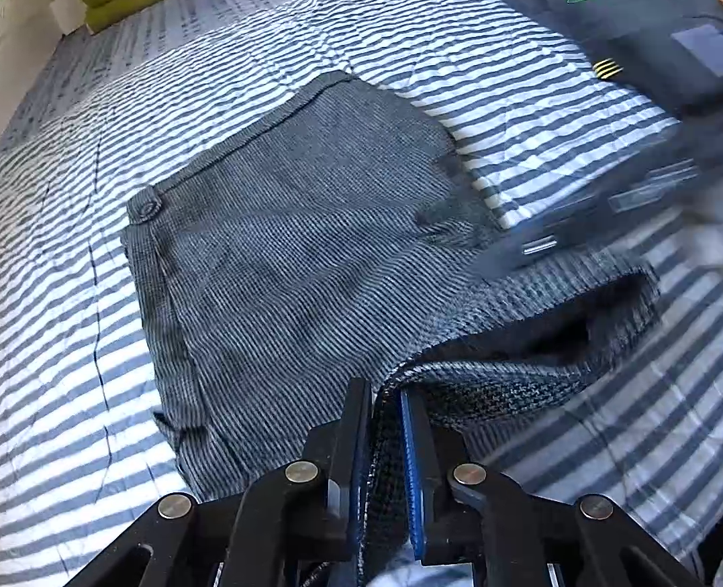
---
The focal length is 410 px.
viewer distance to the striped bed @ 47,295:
0.366 m
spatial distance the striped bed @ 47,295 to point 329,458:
0.445 m
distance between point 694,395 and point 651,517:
0.089 m
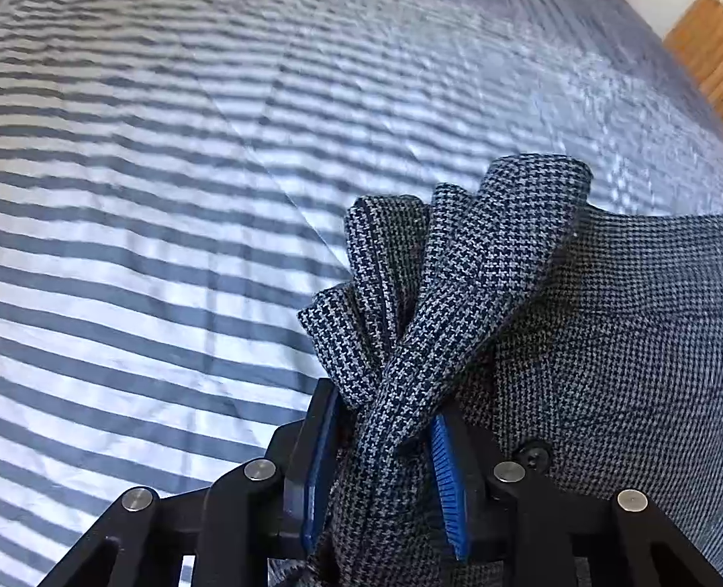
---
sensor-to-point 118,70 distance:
0.299 m
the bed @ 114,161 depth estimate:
0.256 m
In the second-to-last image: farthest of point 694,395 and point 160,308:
point 160,308
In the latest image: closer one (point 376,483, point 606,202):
point 376,483
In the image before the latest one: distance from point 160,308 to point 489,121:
0.346 m
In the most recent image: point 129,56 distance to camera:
0.311 m
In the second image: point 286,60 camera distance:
0.347 m
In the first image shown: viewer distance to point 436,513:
0.072 m
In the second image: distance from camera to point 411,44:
0.410 m
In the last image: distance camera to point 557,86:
0.448 m
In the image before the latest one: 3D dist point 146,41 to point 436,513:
1.111 m
